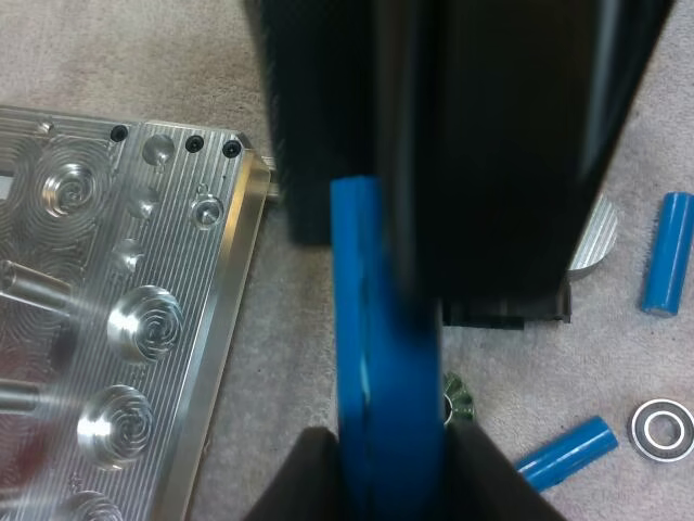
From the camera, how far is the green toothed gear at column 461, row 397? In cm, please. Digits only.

31.4

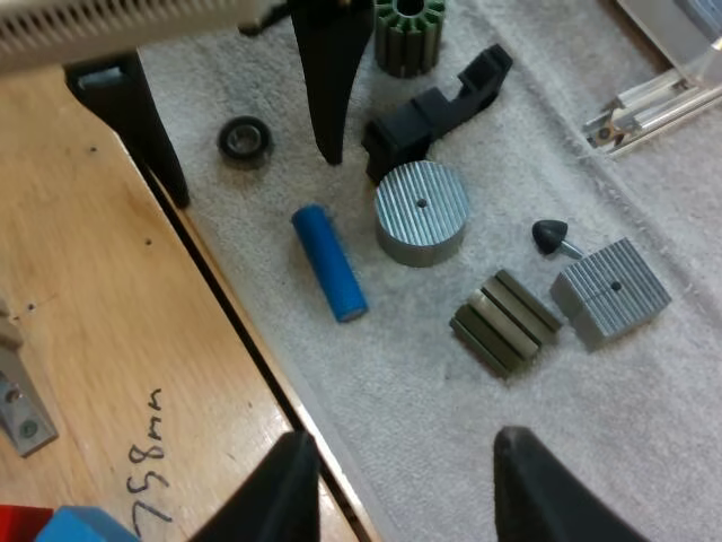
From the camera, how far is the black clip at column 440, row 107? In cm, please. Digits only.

37.0

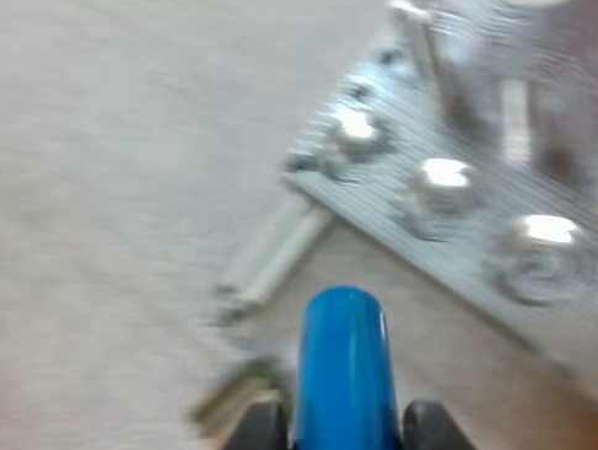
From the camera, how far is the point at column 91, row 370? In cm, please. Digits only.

41.9

